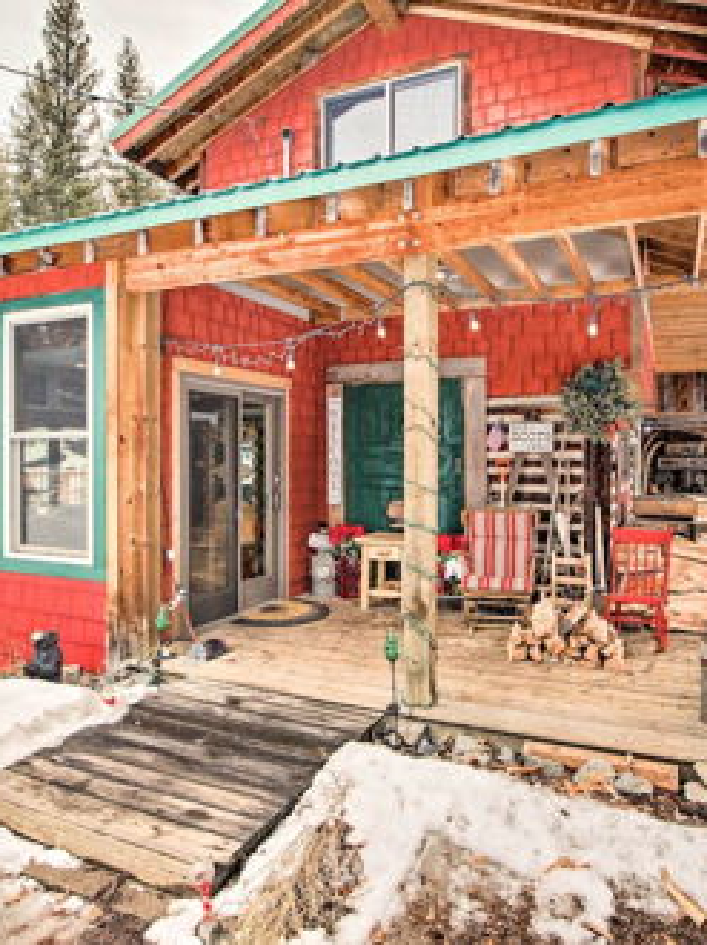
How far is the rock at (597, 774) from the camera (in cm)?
348.8
